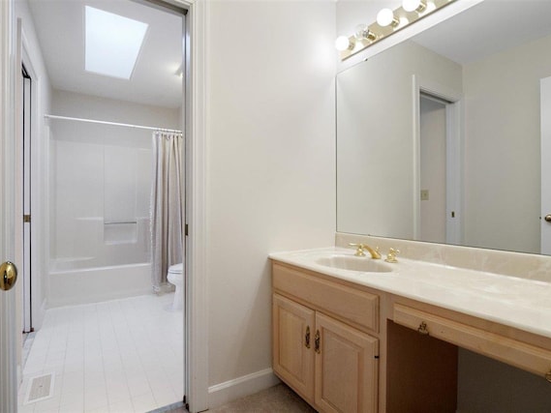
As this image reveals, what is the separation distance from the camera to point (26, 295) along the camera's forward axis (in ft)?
7.65

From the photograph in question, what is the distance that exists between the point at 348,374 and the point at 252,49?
1.74 metres

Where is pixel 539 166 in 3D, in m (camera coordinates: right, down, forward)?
(1.09, -0.16, 1.25)

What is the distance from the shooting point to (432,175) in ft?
5.39

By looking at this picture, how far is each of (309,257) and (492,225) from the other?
885 mm

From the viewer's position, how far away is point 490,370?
4.37ft

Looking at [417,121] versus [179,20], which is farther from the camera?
[179,20]

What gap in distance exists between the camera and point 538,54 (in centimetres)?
125

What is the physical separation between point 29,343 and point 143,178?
91.4 inches

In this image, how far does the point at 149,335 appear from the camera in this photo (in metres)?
2.41

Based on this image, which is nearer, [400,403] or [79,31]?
[400,403]

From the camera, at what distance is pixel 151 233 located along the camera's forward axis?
3535 millimetres

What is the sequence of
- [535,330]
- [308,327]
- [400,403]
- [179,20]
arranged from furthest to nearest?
[179,20]
[308,327]
[400,403]
[535,330]

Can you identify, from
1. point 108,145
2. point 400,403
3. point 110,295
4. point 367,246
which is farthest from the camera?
point 108,145

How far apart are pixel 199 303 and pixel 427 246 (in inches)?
48.5

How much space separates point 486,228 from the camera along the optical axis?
140 cm

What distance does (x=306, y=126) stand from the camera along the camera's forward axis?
1.95m

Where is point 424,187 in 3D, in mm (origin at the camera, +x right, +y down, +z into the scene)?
(833, -108, 1689)

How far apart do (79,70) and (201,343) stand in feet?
10.1

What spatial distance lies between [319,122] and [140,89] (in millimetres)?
2579

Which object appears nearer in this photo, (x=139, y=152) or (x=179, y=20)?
(x=179, y=20)

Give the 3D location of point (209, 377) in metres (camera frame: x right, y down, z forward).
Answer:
(-0.35, 0.92, 1.58)

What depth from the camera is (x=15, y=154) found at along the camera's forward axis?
1.22 m
